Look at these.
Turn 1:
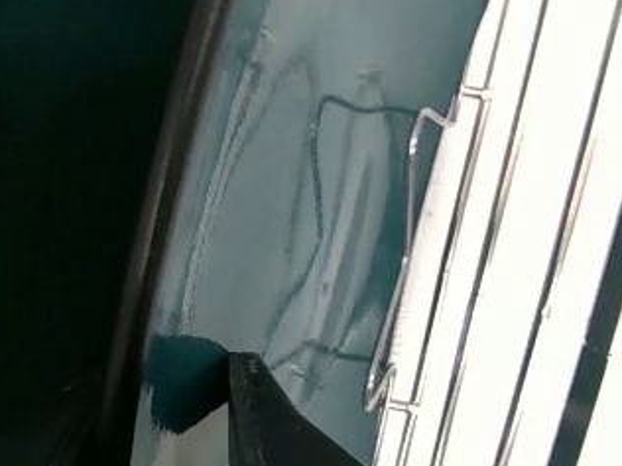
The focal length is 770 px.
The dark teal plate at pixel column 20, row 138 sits 111 mm from the camera.
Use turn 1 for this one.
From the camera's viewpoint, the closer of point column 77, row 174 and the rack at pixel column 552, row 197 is point column 77, row 174.
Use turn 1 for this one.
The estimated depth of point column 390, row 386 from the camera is 288 mm.
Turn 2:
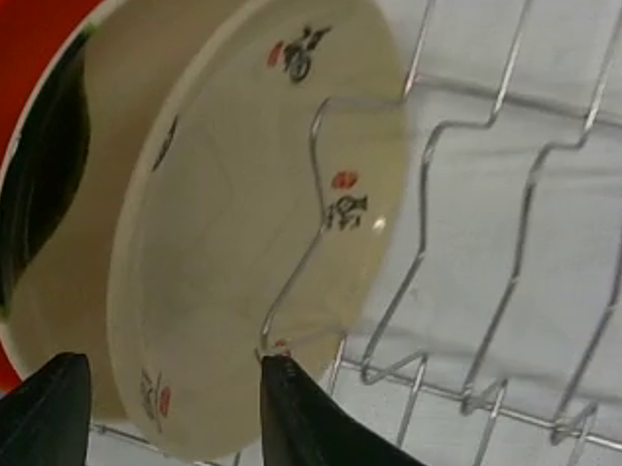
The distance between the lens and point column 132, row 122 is 216 mm.
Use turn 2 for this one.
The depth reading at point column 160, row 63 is 217 mm.
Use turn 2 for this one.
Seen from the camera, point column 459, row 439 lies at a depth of 320 mm.
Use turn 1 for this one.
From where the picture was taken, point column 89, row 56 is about 118 mm away.
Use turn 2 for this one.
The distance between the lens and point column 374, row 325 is 321 mm.
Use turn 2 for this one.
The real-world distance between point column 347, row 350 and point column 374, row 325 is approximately 16 mm.
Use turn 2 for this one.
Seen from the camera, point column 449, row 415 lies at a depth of 320 mm.
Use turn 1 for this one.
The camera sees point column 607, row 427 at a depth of 299 mm.
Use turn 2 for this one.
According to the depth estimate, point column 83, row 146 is 207 mm from the camera.
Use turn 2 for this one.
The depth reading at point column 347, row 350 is 325 mm.
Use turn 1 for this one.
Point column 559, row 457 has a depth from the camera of 299 mm.
